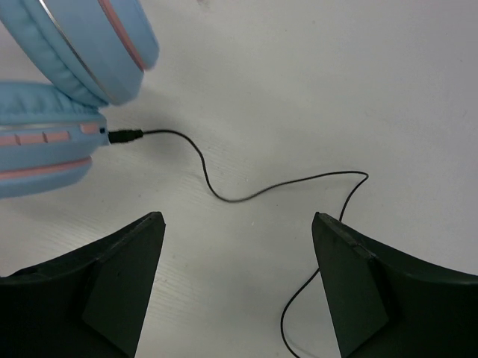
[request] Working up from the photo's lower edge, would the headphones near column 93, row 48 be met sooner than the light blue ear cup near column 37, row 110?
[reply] no
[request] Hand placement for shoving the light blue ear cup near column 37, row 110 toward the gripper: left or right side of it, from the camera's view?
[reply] left
